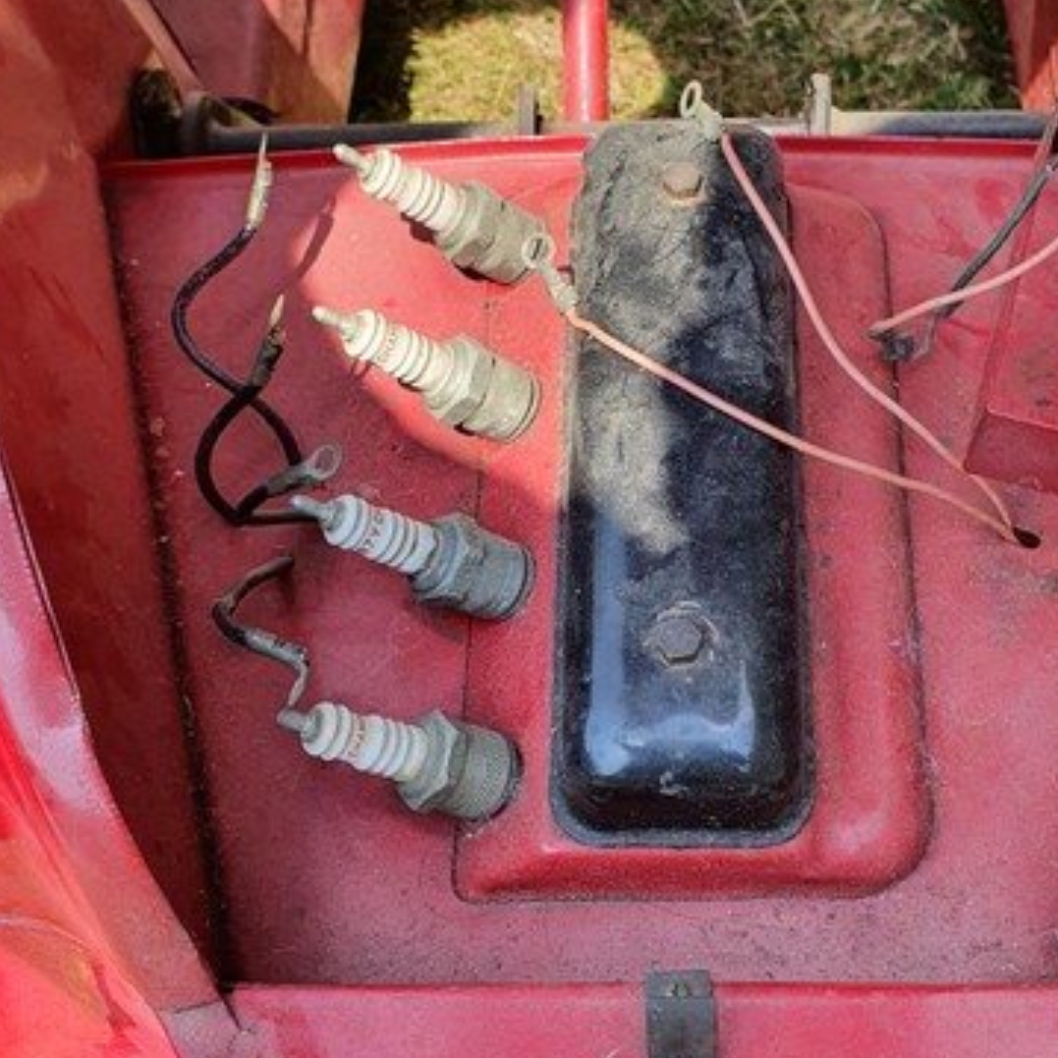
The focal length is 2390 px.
Measured from the camera, the metal tab @ (682, 1027) is 554 mm away.
The distance between the camera and the dummy engine cover @ (679, 508) comes out to 606 mm.
The image puts the spot at pixel (838, 599) at a depth of 636 mm.
From the lens, the spot at pixel (714, 723) is about 586 mm away.
Relative to the camera, the spot at pixel (664, 175) sits at a depth of 639 mm.
Seen from the camera, the spot at pixel (714, 195) lies at a depth of 644 mm.
distance from the dummy engine cover @ (679, 508) to the metal tab @ (682, 1027) is roughly 134 mm
